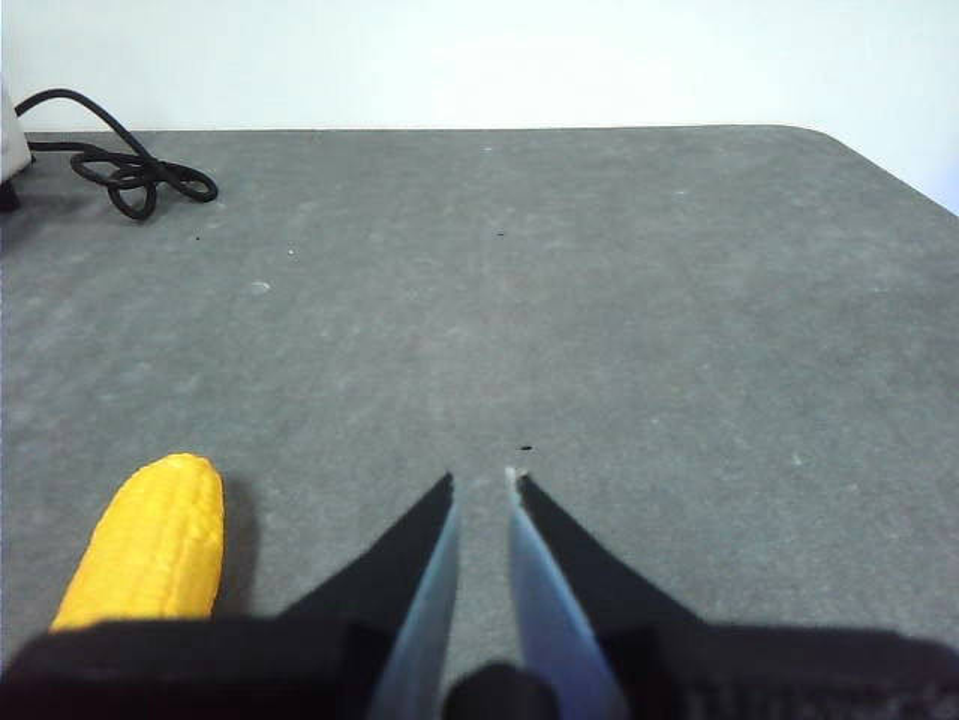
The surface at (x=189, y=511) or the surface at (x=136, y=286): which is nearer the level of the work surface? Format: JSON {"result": "surface at (x=136, y=286)"}
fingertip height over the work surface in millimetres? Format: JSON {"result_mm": 114}
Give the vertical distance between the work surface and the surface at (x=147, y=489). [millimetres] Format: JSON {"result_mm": 37}
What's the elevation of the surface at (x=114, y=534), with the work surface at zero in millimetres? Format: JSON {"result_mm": 39}
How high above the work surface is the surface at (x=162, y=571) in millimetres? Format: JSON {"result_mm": 39}
